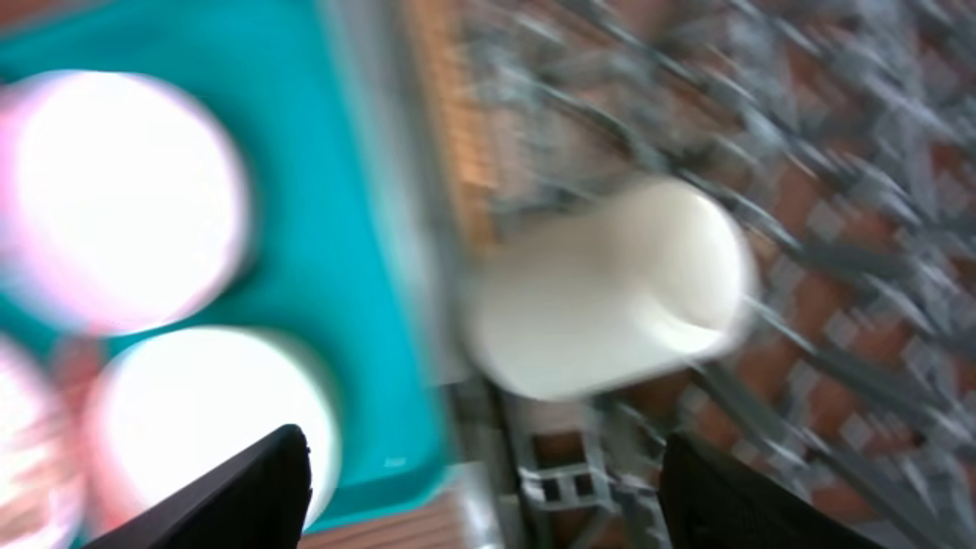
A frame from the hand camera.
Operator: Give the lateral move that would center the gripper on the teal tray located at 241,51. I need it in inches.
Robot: It comes to 5.1 inches to the left.
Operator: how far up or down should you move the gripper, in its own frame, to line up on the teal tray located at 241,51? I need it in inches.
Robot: Go 2.7 inches up.
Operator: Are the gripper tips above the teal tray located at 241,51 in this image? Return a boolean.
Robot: False.
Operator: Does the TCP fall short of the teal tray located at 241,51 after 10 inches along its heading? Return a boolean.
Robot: false
